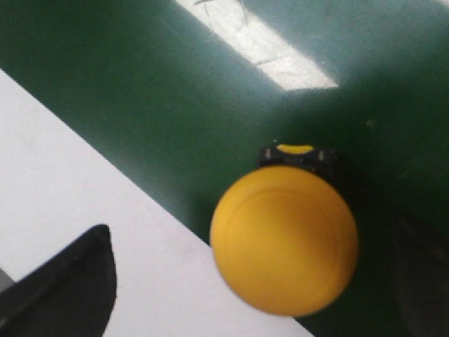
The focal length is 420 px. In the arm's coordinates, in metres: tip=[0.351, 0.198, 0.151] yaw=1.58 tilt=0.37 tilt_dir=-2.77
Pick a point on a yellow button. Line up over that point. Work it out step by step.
Yellow button: pixel (284, 239)
Spot straight below the gripper: (257, 252)
Error right in the image ≈ 0.008 m
Error up in the image ≈ 0.006 m
Image right, in the arm's axes = (cos(yaw), sin(yaw)) = (cos(1.58), sin(1.58)) = (-0.009, 1.000)
Image up, in the arm's axes = (-sin(yaw), cos(yaw)) = (-1.000, -0.009)
Move = error right × image right + error up × image up = 0.008 × (-0.009, 1.000) + 0.006 × (-1.000, -0.009) = (-0.006, 0.008) m
Goal = tip + move = (0.351, 0.198) + (-0.006, 0.008) = (0.345, 0.206) m
Distance to move = √((-0.006)² + 0.008²) = 0.010 m
Lined up before moving (within 0.02 m)? 0.010 < 0.02, so yes
